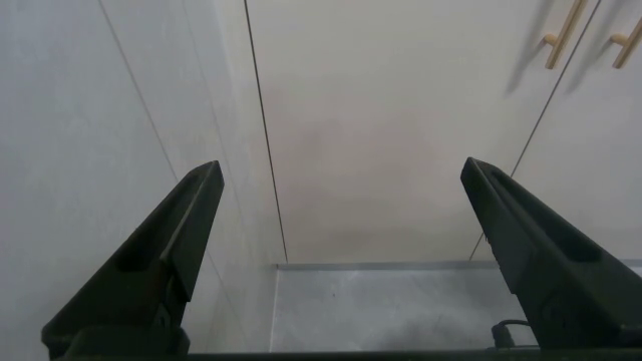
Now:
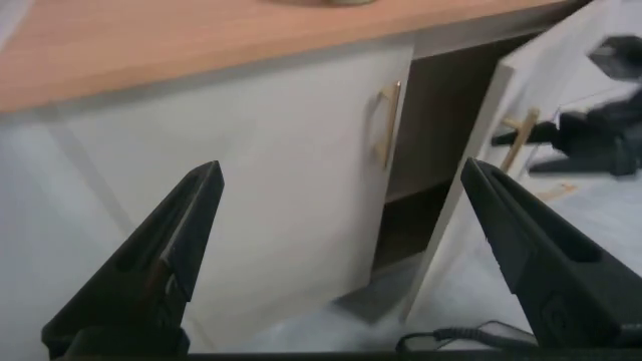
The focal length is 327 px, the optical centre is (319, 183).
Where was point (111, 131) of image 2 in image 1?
out of view
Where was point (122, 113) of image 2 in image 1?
out of view
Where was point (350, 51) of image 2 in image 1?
out of view
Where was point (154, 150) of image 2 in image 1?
out of view
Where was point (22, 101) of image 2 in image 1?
out of view
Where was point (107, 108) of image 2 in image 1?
out of view
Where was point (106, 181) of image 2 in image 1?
out of view
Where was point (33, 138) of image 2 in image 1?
out of view
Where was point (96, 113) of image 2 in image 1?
out of view
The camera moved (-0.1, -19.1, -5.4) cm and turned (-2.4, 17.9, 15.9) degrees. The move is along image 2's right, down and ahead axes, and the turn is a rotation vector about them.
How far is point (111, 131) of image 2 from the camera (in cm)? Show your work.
Match in image 1: out of view, so can't triangulate
Depth by eye ≈ 28.6 cm
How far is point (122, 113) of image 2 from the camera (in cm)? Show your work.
Match in image 1: out of view, so can't triangulate
Depth by eye ≈ 28.0 cm
